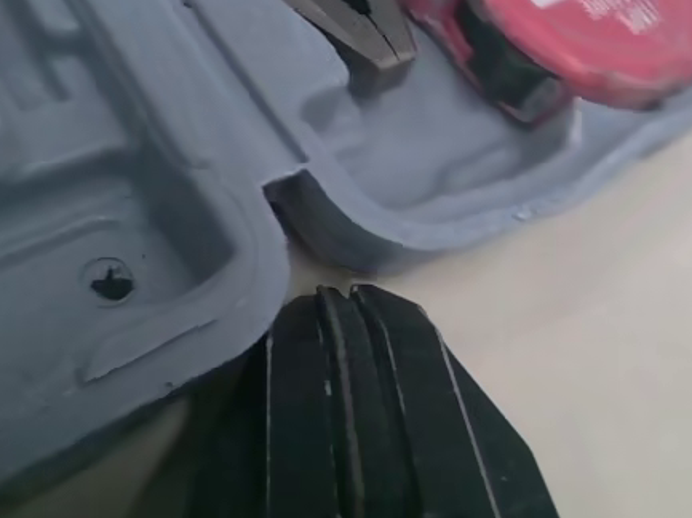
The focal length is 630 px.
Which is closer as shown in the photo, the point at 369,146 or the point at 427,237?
the point at 427,237

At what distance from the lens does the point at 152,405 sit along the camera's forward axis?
0.066 m

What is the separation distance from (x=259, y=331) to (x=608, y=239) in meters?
0.077

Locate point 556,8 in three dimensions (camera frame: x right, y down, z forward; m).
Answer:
(0.038, -0.046, 0.116)

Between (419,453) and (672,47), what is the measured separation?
0.097 m

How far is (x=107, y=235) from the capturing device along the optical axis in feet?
0.273

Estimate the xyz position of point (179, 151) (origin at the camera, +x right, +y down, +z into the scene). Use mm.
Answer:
(-21, -14, 78)

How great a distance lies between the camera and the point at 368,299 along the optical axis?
0.084 metres

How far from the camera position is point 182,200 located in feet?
0.257

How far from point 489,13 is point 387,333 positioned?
70 millimetres

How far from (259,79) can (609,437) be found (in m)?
0.078

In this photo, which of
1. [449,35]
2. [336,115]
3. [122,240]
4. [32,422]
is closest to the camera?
[32,422]

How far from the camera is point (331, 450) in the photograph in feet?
0.203

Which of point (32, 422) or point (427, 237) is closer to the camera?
point (32, 422)

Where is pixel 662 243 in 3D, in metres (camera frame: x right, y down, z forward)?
(0.060, -0.003, 0.123)

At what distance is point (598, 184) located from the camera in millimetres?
108

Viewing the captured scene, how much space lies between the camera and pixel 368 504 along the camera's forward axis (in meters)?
0.060

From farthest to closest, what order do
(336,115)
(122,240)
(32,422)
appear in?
(336,115)
(122,240)
(32,422)

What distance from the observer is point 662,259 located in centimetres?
12.2

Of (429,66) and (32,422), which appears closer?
(32,422)

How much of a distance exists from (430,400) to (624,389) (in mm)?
55

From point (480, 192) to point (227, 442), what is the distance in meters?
0.064

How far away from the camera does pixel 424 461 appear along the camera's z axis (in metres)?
0.061
